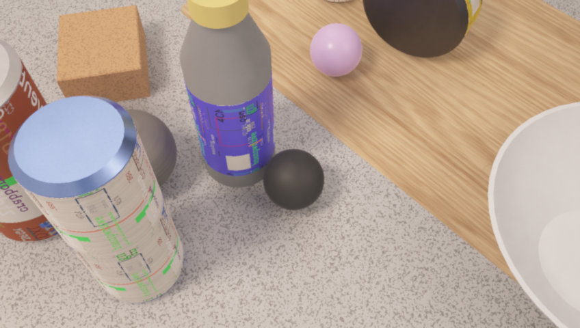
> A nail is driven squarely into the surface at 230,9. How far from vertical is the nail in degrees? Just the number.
90
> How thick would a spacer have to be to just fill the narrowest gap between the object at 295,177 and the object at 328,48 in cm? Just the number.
8
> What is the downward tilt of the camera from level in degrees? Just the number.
57
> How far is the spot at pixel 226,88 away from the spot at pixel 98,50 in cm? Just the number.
16
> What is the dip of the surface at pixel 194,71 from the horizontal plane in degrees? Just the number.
67
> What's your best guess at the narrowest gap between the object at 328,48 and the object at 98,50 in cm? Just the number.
13
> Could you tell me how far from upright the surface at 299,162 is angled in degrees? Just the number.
81
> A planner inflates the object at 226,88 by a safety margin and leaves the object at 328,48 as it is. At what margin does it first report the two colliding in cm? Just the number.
7
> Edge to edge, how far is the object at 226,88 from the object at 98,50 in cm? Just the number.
7
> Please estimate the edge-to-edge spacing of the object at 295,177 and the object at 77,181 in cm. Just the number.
6
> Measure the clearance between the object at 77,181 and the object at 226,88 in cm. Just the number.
5
